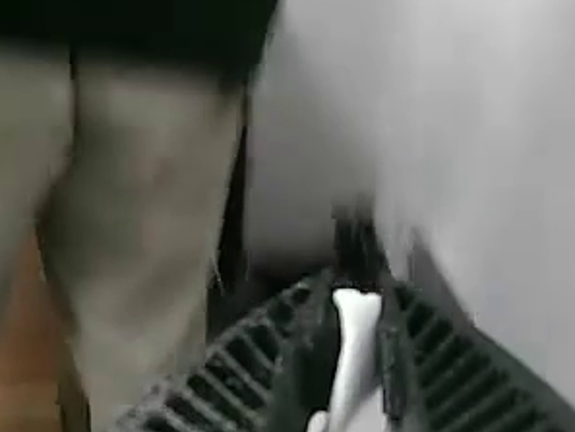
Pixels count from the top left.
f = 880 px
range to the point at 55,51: 633 mm.
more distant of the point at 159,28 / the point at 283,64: The point at 283,64.
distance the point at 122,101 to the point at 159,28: 80 mm.
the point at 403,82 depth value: 1432 mm.
